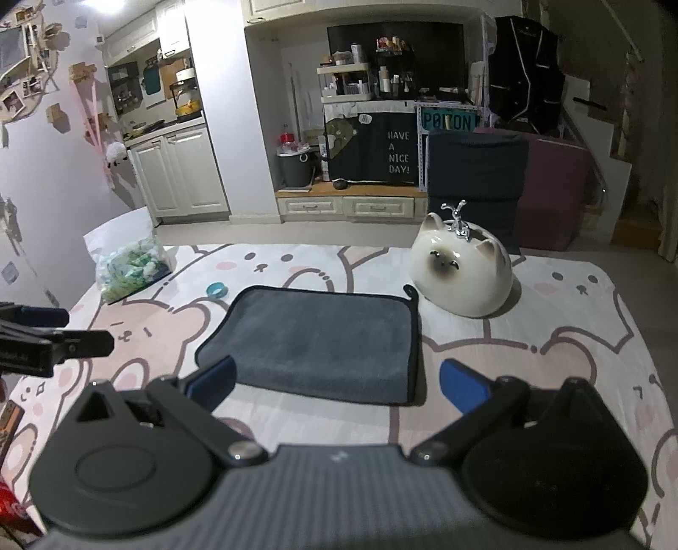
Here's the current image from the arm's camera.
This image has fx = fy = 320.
Input: What's the range from the camera to the spot at pixel (93, 121) (cm)?
Output: 75.3 cm
Input: If I'm looking through this camera, how far away is the spot at pixel (477, 301) (cm)?
Output: 42.4 cm
Input: How far back from the lens is the spot at pixel (177, 157) (cm)?
Output: 216.7 cm
